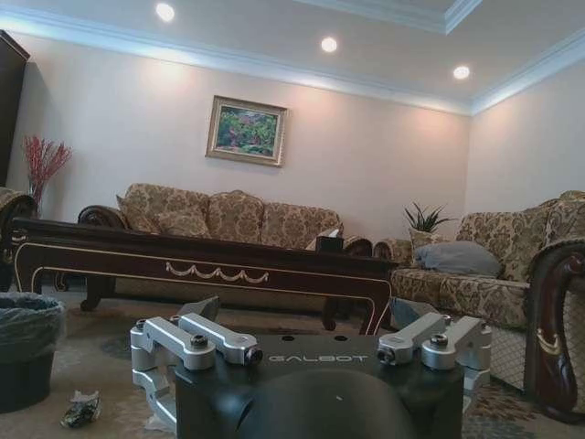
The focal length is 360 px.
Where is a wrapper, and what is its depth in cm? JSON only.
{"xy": [80, 409], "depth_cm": 85.9}
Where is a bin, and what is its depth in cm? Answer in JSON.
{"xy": [26, 352], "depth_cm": 90.4}
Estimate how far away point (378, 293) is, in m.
1.626
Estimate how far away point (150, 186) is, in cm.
316.2
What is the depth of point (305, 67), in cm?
371.7
